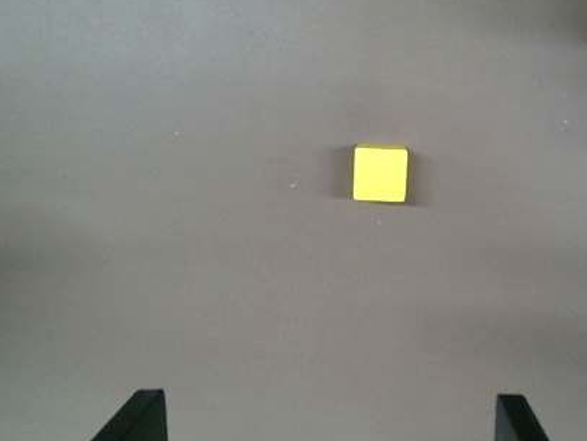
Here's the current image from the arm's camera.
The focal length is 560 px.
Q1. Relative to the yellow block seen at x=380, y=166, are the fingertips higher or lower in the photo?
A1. In the photo, the fingertips appear lower than the yellow block seen at x=380, y=166.

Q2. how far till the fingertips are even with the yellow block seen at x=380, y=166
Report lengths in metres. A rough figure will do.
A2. 0.38 m or so.

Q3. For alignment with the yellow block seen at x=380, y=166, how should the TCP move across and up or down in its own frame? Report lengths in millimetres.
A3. Shift 21 mm right and 52 mm up.

